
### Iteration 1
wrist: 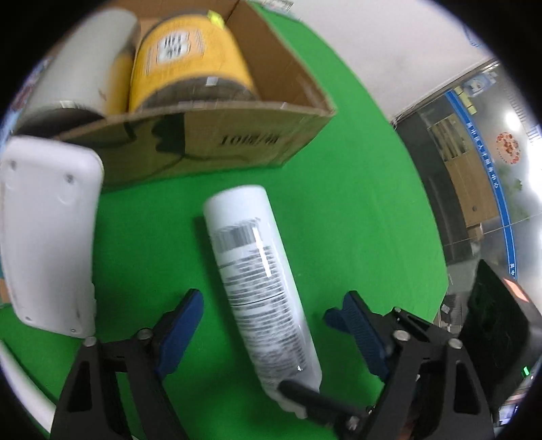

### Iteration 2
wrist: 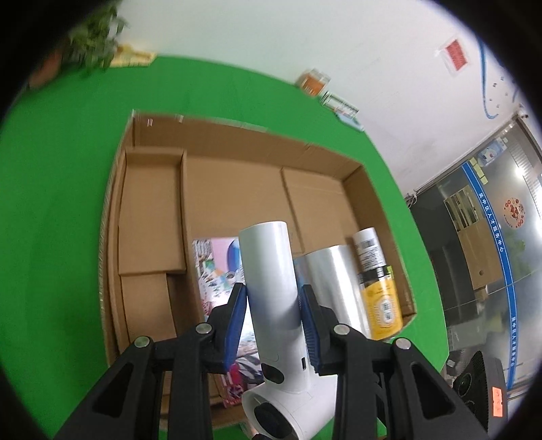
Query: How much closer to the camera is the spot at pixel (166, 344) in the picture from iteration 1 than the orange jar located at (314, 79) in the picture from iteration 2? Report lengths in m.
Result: 0.566 m
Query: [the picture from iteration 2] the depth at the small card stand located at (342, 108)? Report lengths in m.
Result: 0.744 m
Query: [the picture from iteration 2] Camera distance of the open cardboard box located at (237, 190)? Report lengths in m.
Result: 0.314 m
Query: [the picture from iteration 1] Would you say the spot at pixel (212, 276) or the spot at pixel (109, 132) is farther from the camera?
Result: the spot at pixel (212, 276)
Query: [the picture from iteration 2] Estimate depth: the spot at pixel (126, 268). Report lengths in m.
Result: 0.154 m
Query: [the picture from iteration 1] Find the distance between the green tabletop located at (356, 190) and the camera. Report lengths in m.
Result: 0.271 m
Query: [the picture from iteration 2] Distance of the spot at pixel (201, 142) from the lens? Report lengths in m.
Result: 0.275 m
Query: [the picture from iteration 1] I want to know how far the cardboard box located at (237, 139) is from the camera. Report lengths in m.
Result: 0.132 m
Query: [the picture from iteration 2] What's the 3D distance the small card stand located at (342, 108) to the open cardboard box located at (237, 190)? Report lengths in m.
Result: 0.728 m
